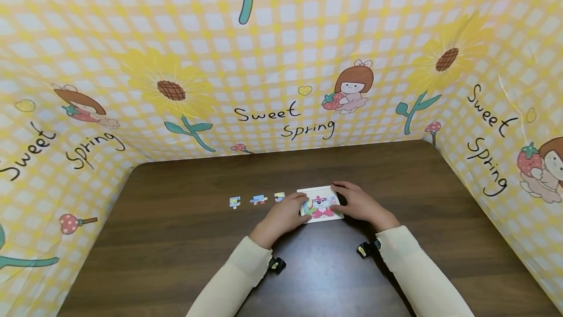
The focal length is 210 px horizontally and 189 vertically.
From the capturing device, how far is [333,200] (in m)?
0.593

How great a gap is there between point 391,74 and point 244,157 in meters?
0.509

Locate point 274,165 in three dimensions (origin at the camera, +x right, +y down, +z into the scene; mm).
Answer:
(-53, 25, 711)

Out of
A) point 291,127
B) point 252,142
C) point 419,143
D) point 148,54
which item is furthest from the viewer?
point 419,143

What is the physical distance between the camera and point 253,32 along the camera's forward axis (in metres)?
0.366

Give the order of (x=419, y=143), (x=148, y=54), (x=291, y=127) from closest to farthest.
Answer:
(x=148, y=54) → (x=291, y=127) → (x=419, y=143)

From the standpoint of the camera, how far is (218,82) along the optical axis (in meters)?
0.444

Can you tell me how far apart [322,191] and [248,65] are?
1.326 feet

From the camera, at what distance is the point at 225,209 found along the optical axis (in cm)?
58.9

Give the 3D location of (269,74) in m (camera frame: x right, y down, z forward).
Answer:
(-0.044, -0.192, 0.441)

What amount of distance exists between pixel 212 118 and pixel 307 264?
17.67 inches

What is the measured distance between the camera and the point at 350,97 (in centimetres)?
54.0

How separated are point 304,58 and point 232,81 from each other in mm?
155

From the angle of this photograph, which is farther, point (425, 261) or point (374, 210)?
point (374, 210)

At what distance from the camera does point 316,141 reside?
0.685 meters

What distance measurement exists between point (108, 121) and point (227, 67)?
0.364 m

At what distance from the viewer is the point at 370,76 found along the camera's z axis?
19.35 inches

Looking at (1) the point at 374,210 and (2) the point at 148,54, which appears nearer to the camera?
(2) the point at 148,54

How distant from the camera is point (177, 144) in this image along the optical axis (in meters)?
0.630

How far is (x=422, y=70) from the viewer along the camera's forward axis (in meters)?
0.502

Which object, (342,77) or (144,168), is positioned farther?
(144,168)

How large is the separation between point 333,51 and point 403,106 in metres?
0.297

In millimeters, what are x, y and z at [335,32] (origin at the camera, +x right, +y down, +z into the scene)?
(82, -257, 394)
